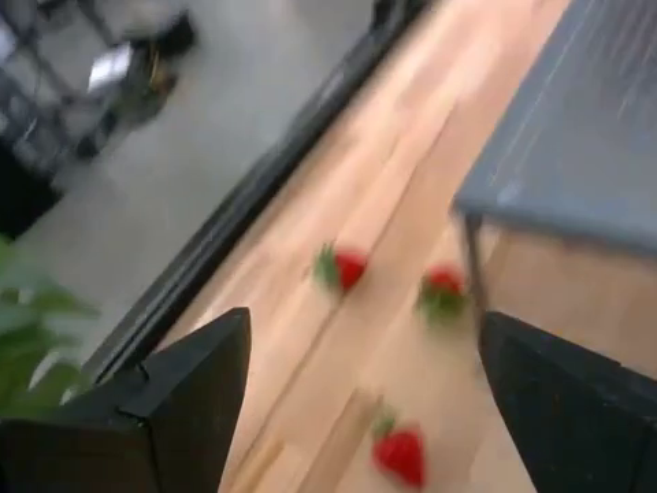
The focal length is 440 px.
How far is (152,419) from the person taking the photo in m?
0.058

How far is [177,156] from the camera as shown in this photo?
2.242 metres

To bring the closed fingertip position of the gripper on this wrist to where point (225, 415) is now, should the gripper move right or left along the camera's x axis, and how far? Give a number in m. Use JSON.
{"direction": "left", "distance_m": 0.030}

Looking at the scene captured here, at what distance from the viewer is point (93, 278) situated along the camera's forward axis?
6.332 ft

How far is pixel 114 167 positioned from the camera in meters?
2.412

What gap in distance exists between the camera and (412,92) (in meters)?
0.466

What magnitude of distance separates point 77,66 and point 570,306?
309.0 cm

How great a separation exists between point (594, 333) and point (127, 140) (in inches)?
105.90

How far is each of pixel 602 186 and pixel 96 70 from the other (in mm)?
3095

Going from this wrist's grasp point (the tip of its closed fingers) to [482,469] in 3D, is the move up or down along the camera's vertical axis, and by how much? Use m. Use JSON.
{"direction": "down", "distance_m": 0.105}

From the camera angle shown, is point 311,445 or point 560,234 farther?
point 311,445

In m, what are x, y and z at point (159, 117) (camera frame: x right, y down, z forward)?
(-0.978, -0.746, 2.549)

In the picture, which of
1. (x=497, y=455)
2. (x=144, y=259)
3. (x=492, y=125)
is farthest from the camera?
(x=144, y=259)

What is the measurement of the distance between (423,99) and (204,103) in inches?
87.77

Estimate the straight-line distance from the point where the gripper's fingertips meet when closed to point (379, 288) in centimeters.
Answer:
23.5

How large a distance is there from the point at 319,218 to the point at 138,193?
200.8cm

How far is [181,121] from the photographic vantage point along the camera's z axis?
7.953 feet

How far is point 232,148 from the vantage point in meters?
2.099

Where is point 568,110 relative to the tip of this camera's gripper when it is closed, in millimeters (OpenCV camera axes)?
(108, -87, 107)

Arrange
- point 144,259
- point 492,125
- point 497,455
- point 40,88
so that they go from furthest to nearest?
1. point 40,88
2. point 144,259
3. point 492,125
4. point 497,455

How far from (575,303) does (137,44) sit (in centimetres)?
313.4

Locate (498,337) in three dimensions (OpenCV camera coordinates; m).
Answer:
(0.037, 0.020, 0.096)

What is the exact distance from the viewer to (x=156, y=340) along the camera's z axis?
0.391 metres

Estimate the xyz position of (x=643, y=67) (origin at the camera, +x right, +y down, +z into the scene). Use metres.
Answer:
(0.156, -0.089, 0.219)

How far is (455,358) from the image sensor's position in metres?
0.290

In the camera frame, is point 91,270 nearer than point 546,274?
No

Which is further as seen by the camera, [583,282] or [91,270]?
[91,270]
